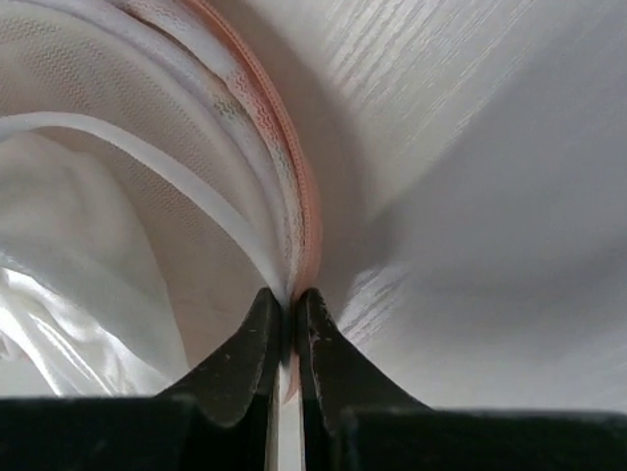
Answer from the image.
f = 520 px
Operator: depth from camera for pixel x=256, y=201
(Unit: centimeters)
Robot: approx. 13 cm
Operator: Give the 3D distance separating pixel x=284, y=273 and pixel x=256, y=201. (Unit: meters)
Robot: approx. 0.02 m
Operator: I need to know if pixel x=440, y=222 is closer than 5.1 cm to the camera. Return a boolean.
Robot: false
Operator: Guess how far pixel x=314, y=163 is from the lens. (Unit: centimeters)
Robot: approx. 13 cm
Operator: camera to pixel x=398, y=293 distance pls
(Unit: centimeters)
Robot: approx. 14 cm
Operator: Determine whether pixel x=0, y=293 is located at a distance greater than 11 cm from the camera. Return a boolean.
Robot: true
